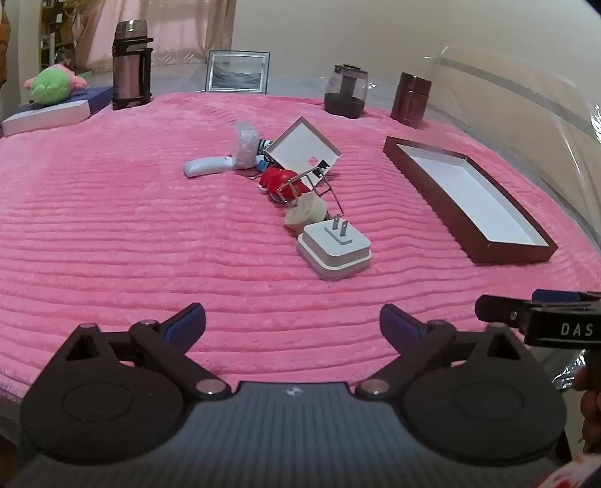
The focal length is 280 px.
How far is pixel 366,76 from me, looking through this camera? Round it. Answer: Roughly 72 cm
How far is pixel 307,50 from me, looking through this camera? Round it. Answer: Roughly 128 cm
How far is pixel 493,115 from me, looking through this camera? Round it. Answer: Roughly 103 cm
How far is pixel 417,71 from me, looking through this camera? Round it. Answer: Roughly 141 cm
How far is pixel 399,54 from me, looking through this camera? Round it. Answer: Roughly 134 cm
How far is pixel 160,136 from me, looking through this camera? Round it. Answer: Roughly 50 cm
